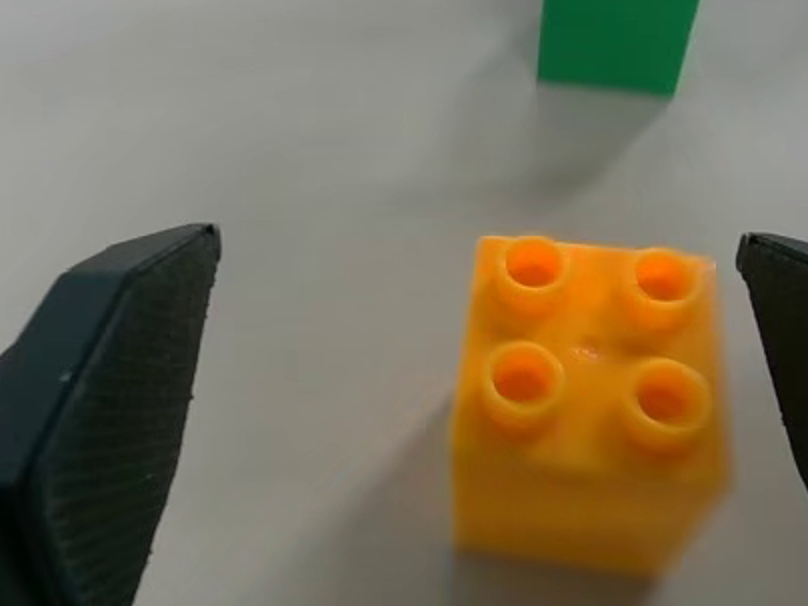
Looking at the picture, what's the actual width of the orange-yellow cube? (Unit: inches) 1.2 inches
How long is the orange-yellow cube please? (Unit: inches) 1.8 inches
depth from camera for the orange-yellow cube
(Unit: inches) 3.7 inches
